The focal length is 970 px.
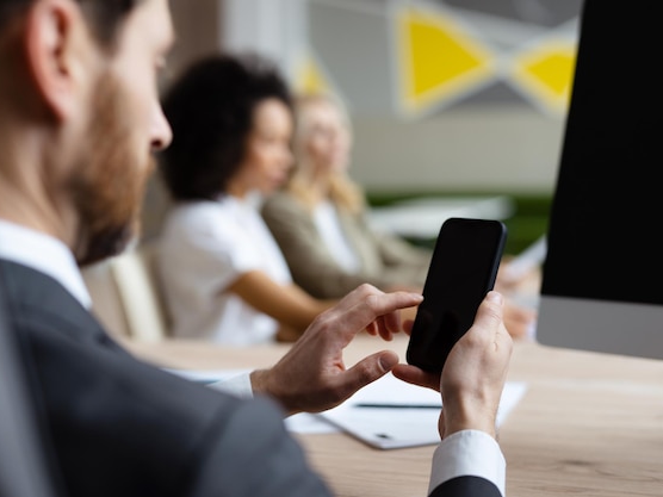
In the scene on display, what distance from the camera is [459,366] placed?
778 mm

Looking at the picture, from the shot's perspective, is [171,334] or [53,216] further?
[171,334]

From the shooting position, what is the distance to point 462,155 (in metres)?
5.30

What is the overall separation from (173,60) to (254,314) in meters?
2.95

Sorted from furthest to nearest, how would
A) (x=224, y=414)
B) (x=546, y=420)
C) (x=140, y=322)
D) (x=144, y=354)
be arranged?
1. (x=140, y=322)
2. (x=144, y=354)
3. (x=546, y=420)
4. (x=224, y=414)

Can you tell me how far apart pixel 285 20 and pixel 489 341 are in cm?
495

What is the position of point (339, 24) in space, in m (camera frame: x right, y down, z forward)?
(0.04, -1.26, 5.44)

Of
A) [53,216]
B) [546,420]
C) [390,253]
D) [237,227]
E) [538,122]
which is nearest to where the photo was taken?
[53,216]

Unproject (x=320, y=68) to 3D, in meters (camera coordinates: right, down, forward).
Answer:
(-0.06, -1.02, 5.52)

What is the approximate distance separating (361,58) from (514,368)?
4.19 metres

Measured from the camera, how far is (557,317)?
3.44 ft

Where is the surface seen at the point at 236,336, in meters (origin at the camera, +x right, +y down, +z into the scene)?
(-0.24, 0.22, 2.43)

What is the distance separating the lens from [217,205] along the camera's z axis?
2.52 m

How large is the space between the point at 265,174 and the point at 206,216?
363mm

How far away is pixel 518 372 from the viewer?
54.8 inches

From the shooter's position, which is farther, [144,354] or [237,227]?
[237,227]

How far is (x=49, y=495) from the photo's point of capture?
17.0 inches

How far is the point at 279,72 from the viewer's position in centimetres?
286

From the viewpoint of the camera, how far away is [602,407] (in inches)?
46.3

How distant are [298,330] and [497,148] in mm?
3184

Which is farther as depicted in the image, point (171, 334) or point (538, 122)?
point (538, 122)

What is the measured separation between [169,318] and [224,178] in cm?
44

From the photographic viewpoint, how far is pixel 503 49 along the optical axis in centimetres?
522
